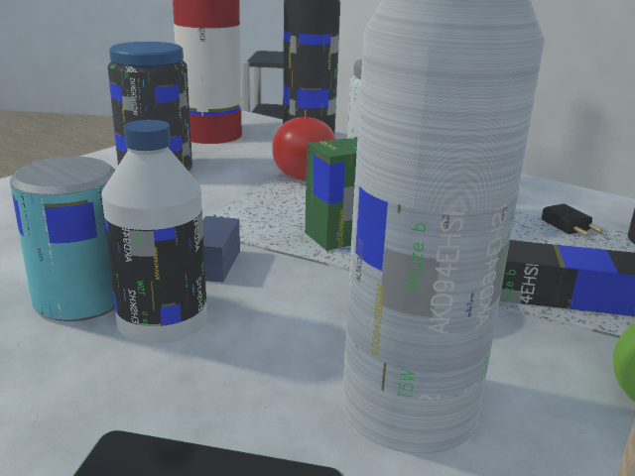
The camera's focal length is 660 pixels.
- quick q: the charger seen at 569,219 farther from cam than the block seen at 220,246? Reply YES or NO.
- YES
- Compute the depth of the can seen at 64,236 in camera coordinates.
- Looks like 468 millimetres.
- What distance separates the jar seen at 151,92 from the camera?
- The camera is 726 millimetres from the jar seen at 151,92.
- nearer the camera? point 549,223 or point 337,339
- Going with point 337,339.
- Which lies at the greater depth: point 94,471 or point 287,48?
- Point 287,48 is deeper.
